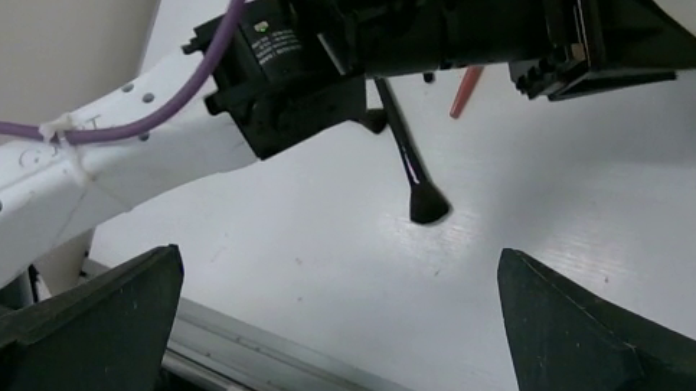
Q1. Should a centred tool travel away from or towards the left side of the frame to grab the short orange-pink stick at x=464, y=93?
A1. Away from.

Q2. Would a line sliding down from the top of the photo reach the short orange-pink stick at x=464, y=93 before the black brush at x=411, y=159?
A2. Yes.

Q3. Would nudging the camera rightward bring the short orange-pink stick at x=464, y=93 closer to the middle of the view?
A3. Yes.

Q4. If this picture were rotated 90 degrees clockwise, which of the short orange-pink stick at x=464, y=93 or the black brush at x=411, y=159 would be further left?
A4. The black brush.

